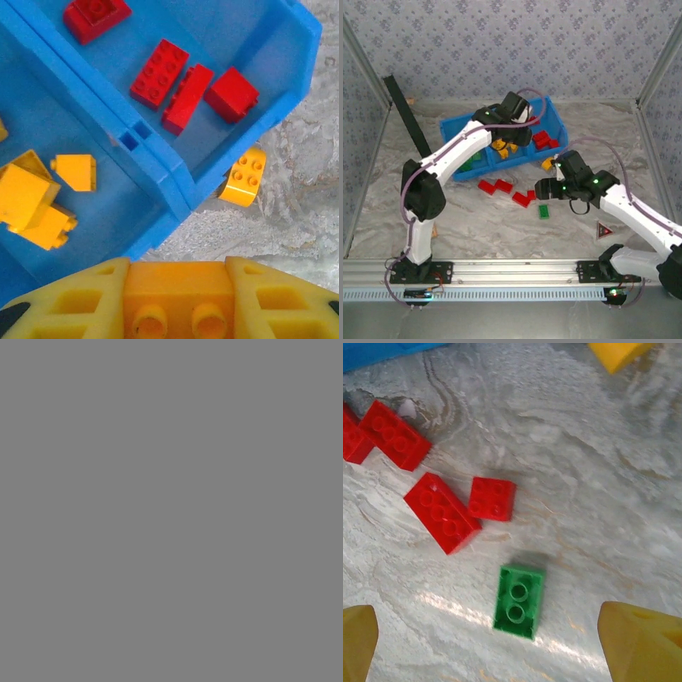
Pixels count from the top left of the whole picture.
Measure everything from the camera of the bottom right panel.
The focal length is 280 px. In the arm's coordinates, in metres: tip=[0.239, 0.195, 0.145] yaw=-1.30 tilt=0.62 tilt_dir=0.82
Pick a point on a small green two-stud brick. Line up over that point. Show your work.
Small green two-stud brick: at (518, 598)
Where the gripper would land: (542, 572)
Offset right in the picture ~ -0.017 m
Offset up in the picture ~ -0.018 m
Picture right, in the arm's axes = (cos(yaw), sin(yaw)) = (cos(-1.30), sin(-1.30)) = (0.267, -0.964)
Picture up, in the arm's axes = (-sin(yaw), cos(yaw)) = (0.964, 0.267)
Move = offset right * picture right + offset up * picture up = -0.017 * (0.267, -0.964) + (-0.018) * (0.964, 0.267) = (-0.022, 0.012) m
Target = tip + move = (0.239, 0.195) + (-0.022, 0.012) = (0.217, 0.207) m
Distance to move = sqrt((-0.022)**2 + 0.012**2) = 0.025 m
Lined up before the move (within 0.02 m)? 0.025 >= 0.02, so no
